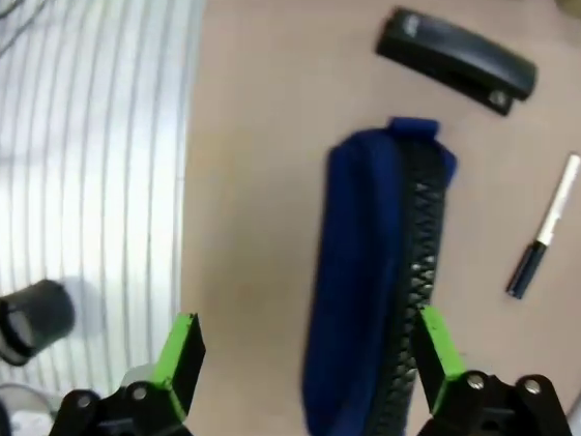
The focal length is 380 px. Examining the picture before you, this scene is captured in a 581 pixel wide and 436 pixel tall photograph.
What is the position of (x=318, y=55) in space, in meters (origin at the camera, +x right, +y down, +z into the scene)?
(0.021, -0.120, 0.261)

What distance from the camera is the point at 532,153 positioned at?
0.869 feet

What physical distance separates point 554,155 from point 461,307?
154 millimetres

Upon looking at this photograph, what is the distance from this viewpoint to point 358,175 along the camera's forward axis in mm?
223

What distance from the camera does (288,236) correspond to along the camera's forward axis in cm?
26.7

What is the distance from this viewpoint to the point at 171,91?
39.7 centimetres

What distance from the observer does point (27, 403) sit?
39.7cm

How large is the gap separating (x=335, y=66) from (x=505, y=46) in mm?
154

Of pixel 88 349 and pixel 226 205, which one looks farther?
pixel 88 349

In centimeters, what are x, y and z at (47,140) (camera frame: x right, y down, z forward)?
(-30.4, -9.9, 39.7)

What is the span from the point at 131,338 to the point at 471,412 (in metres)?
0.419

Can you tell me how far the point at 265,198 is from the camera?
266 mm

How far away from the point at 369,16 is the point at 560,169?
0.207m

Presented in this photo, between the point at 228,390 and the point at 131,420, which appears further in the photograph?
the point at 228,390

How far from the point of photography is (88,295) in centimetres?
40.8

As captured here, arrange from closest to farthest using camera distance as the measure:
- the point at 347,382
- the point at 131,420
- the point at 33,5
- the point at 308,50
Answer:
1. the point at 131,420
2. the point at 347,382
3. the point at 308,50
4. the point at 33,5

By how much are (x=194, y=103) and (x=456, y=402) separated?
25.0 centimetres

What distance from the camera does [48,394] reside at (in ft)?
1.352

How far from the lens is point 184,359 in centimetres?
11.3

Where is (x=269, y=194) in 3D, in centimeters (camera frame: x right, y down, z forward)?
(-1.5, -1.7, 26.6)

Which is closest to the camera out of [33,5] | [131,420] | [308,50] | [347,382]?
[131,420]

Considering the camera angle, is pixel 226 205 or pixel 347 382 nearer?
pixel 347 382

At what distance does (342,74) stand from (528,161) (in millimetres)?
168
